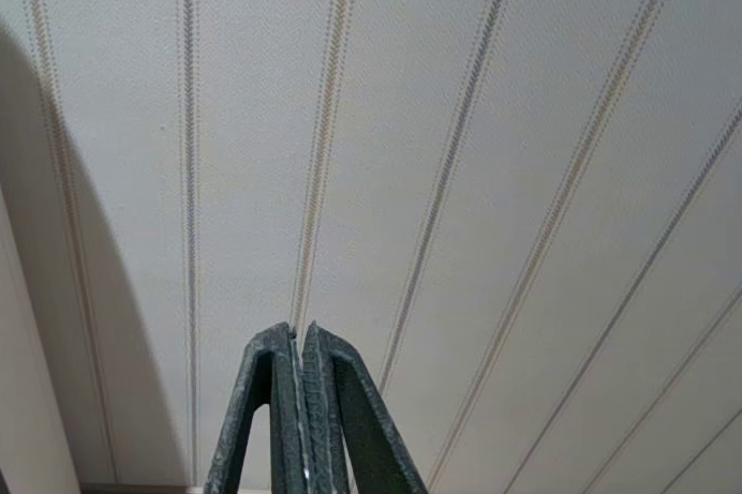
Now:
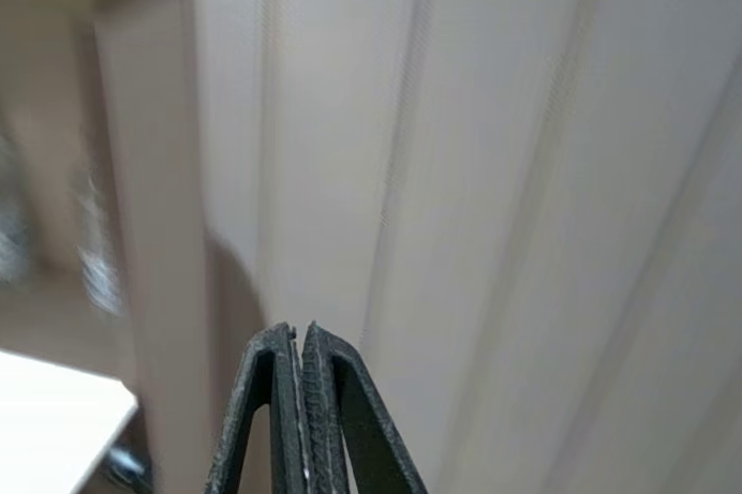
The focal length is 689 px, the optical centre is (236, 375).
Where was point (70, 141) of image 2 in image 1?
out of view
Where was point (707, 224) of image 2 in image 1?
out of view
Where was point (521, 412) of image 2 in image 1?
[370, 170]
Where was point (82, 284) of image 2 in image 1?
out of view
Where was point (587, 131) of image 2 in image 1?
out of view
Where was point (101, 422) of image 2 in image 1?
out of view
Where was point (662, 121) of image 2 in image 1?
out of view
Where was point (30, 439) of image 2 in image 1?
out of view
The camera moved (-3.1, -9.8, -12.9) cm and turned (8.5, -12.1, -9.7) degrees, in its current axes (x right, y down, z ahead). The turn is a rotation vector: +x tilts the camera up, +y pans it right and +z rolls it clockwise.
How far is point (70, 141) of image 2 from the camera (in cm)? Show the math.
In image 1: out of view, so can't triangulate
Depth by eye ≈ 64.0 cm
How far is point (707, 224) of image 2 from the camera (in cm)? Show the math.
In image 1: out of view, so can't triangulate
Depth by eye ≈ 53.5 cm
